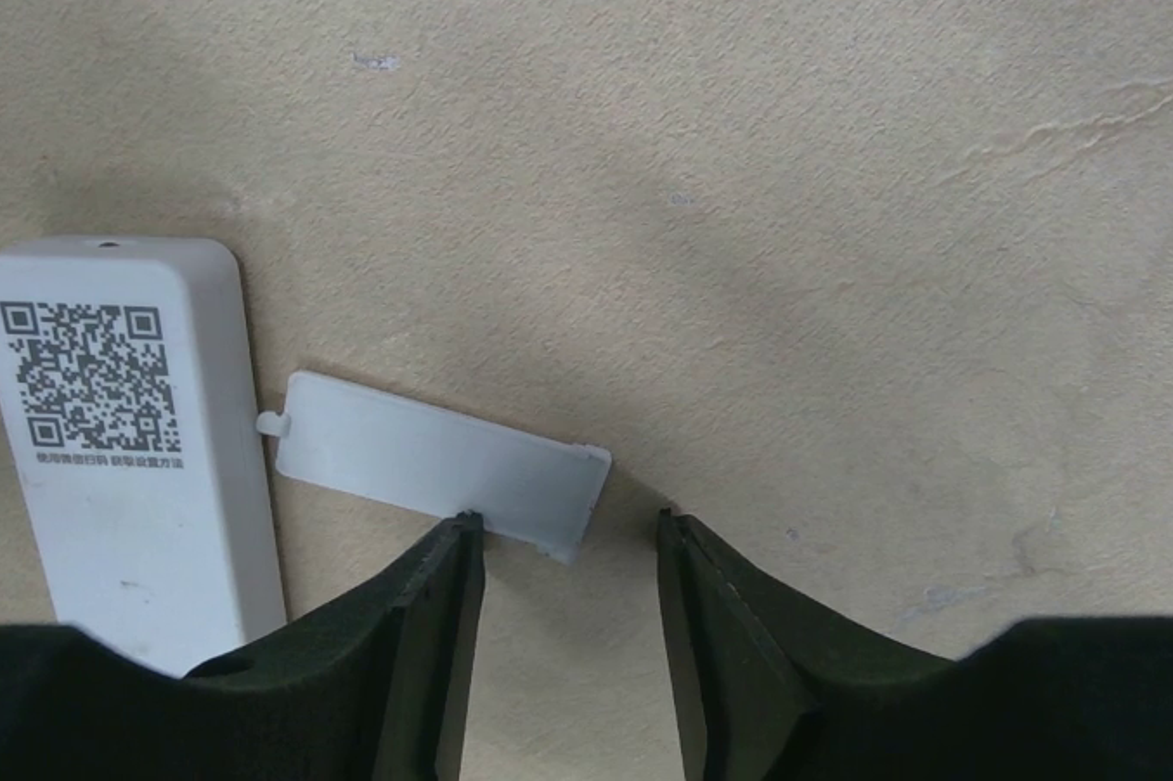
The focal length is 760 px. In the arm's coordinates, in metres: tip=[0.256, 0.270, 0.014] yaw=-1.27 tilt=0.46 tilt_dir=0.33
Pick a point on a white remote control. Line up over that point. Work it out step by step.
White remote control: pixel (110, 314)
Going straight down, the gripper lands at: (571, 500)
Error right in the image: about -0.072 m
Error up in the image: about 0.044 m
Image right, in the arm's axes = (cos(yaw), sin(yaw)) = (cos(-1.27), sin(-1.27)) = (0.296, -0.955)
Image up, in the arm's axes = (-sin(yaw), cos(yaw)) = (0.955, 0.296)
Move = error right * image right + error up * image up = -0.072 * (0.296, -0.955) + 0.044 * (0.955, 0.296) = (0.021, 0.082) m
Goal = tip + move = (0.256, 0.270) + (0.021, 0.082) = (0.277, 0.352) m
Length of the move = sqrt(0.021^2 + 0.082^2) = 0.085 m
Already lined up (within 0.02 m)? 0.085 >= 0.02, so no
